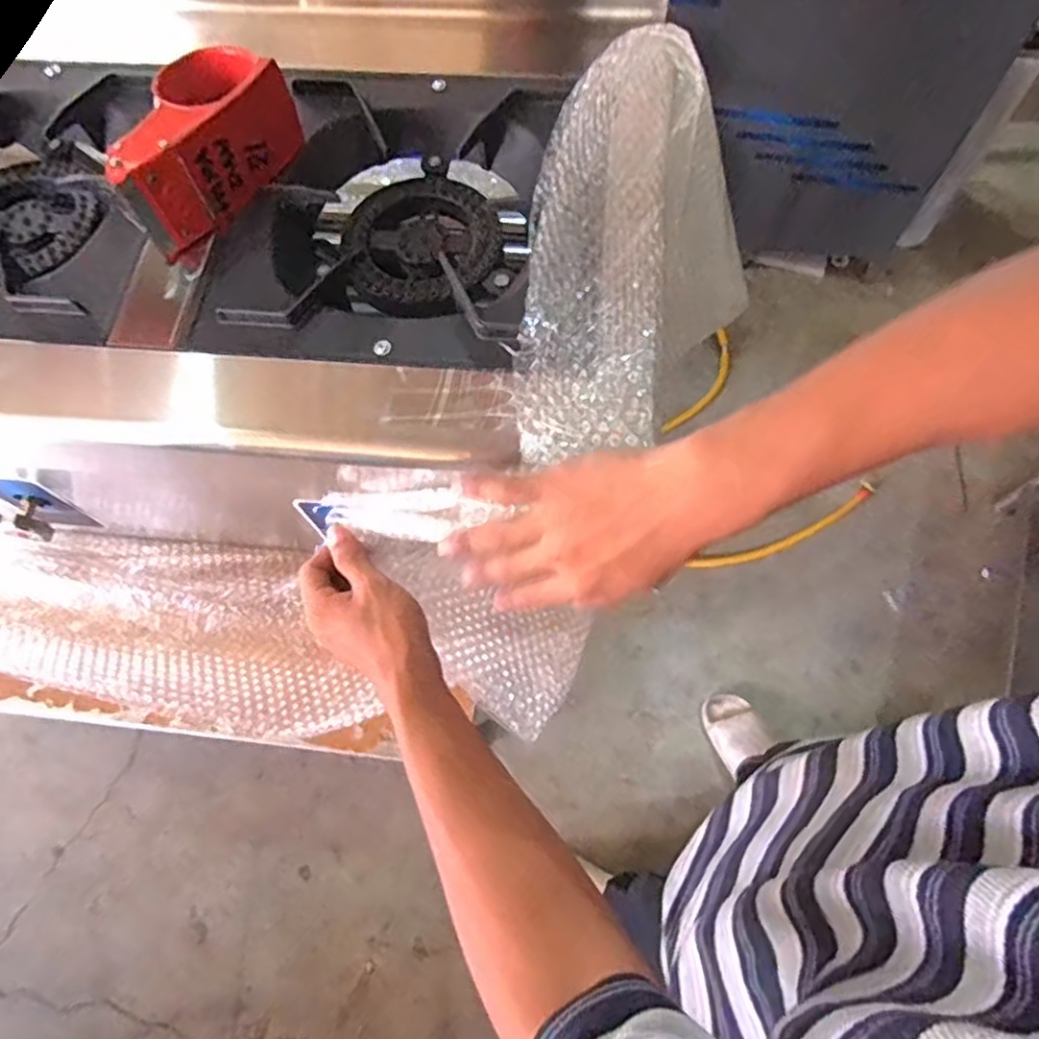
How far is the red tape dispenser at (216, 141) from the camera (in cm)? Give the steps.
Opposite edges: (130, 208), (279, 68)
Physical span ≈ 15.3 cm
Apparent span = √((279 − 130)² + (208 − 68)²) = 204 px
Focal length ≈ 670 px
Depth = focal length × physical span / apparent span = 670 × 15.3 / 204 = 50.2 cm
